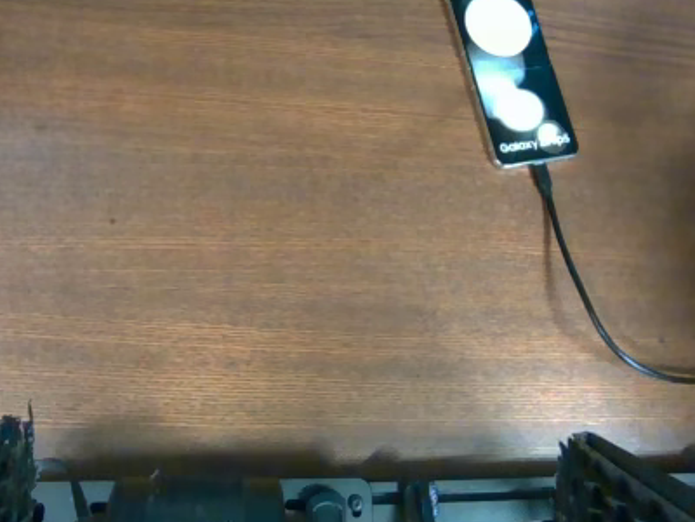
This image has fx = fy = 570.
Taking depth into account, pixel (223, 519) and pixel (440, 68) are 0.364 meters apart.
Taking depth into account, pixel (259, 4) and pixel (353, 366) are 0.280 meters apart.
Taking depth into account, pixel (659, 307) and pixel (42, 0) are 0.510 meters apart.
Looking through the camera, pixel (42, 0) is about 0.391 meters away.
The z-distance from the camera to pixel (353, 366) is 0.384 meters.
